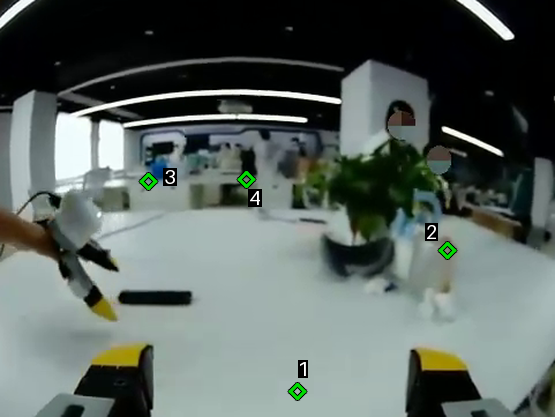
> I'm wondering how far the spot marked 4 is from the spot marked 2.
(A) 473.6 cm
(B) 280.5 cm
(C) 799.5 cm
(B)
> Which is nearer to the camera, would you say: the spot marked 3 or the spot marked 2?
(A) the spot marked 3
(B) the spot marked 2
(B)
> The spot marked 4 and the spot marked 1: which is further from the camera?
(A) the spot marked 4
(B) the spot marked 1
(A)
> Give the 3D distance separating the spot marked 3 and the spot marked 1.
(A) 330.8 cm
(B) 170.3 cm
(A)
